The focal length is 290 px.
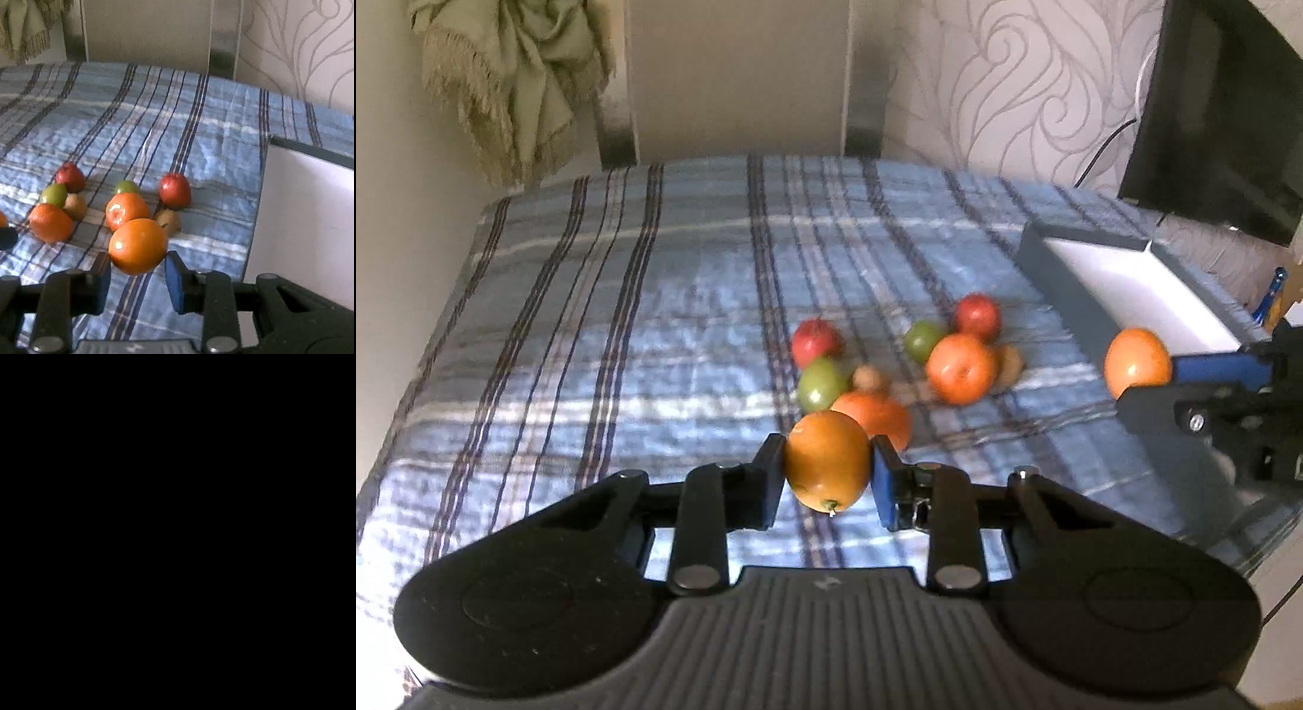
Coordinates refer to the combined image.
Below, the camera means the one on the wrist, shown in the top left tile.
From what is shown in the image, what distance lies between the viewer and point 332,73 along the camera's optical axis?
564 mm

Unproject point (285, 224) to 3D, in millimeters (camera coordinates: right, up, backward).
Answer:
(110, -46, -282)

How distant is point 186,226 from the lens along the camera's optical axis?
27.8 centimetres

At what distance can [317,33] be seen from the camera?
20.57 inches

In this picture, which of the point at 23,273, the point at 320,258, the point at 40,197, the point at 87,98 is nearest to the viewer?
the point at 23,273

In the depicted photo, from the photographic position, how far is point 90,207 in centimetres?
28.9

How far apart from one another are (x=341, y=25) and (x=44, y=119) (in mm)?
603

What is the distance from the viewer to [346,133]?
447 mm

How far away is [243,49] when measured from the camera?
59.6 cm

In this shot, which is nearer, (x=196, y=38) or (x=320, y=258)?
(x=320, y=258)

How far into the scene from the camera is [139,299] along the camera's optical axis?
210 millimetres

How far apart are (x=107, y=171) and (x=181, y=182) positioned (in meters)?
0.096

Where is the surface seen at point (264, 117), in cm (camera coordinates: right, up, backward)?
(14.1, 9.3, -45.4)

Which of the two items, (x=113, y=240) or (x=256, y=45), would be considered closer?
(x=113, y=240)

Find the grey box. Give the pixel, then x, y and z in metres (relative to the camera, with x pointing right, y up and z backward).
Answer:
(327,228), at (0.159, -0.052, -0.280)

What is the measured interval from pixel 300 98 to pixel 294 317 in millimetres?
652

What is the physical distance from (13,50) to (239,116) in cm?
47.9

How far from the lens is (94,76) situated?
19.45 inches
